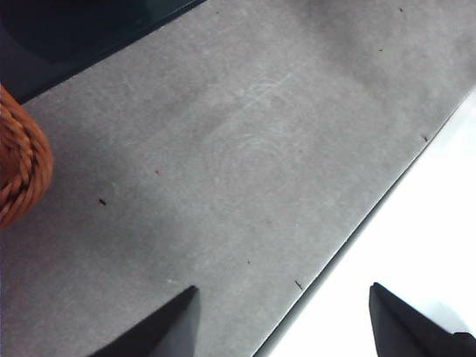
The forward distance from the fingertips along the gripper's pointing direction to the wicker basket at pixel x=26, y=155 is 3.8 inches.
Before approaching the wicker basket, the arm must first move 5.3 inches left and 0.8 inches up.
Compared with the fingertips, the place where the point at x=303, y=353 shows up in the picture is lower.
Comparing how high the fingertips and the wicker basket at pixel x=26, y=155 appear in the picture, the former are lower.
